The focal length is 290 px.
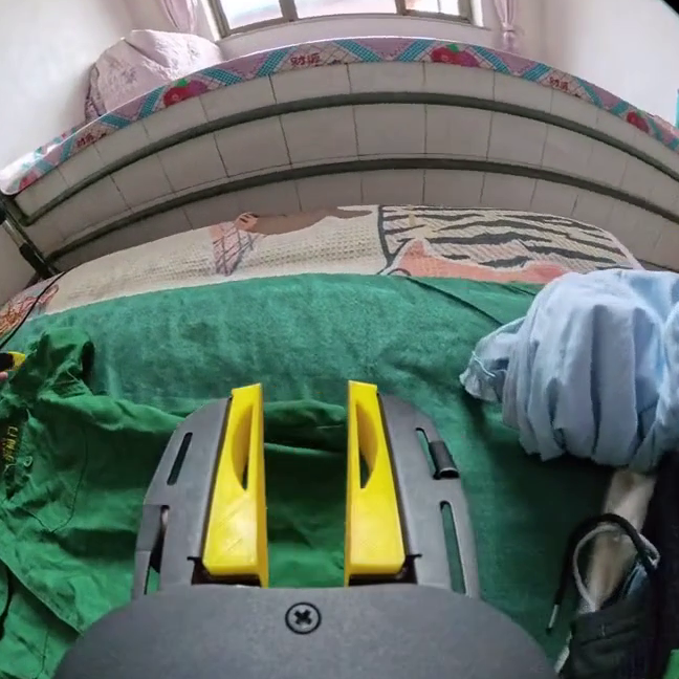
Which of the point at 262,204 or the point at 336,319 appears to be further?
the point at 262,204

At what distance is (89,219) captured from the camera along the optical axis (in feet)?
3.43

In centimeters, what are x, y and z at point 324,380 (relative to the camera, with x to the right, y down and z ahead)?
(-1.7, 4.7, 33.6)

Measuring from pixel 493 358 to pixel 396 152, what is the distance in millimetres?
1001

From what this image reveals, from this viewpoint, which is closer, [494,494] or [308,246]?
[494,494]

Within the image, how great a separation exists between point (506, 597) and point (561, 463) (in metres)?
0.15

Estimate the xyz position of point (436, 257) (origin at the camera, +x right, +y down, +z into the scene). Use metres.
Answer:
(0.161, -0.140, 0.479)

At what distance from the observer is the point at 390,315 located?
0.38m

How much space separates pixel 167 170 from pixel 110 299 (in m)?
0.74

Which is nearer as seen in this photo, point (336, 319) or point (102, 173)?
point (336, 319)

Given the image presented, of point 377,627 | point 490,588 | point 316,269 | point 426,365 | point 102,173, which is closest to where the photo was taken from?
point 377,627

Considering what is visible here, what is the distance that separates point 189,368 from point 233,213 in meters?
0.99

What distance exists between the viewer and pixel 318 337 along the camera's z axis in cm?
36.8

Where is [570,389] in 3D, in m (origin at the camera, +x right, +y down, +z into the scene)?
(0.194, 0.032, 0.203)

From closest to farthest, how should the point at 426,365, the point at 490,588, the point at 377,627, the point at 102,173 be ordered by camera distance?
the point at 377,627
the point at 490,588
the point at 426,365
the point at 102,173

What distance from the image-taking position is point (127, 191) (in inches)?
39.15

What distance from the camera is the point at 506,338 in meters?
0.28

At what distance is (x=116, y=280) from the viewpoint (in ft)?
1.92

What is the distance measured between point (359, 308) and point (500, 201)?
3.624 ft

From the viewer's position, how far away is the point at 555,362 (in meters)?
0.21

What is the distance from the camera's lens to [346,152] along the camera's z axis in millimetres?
985

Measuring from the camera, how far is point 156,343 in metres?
0.40

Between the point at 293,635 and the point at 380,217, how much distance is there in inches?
24.22
